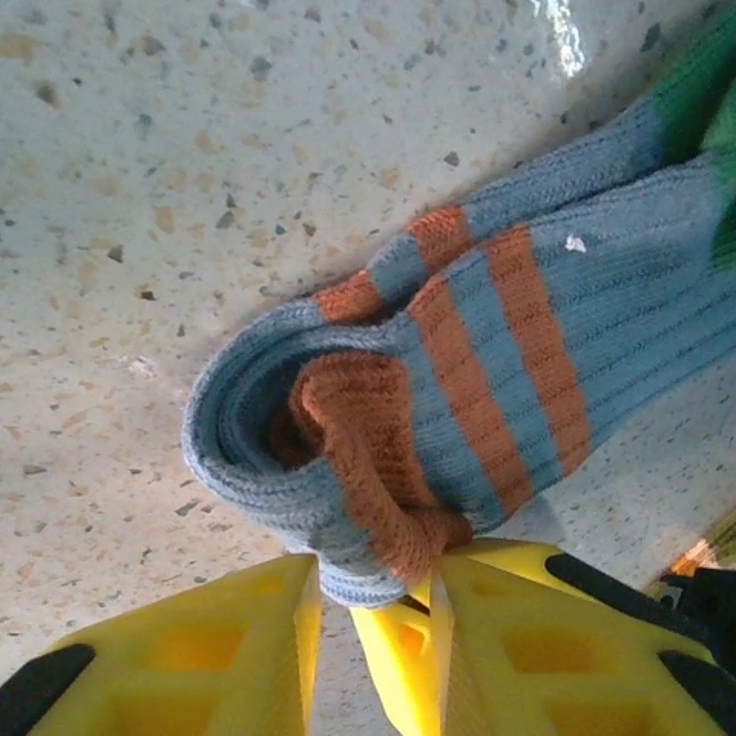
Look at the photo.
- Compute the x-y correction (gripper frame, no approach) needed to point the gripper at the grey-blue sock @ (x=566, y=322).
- 3.9 cm right / 2.5 cm up.
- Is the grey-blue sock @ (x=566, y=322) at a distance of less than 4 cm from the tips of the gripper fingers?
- No.
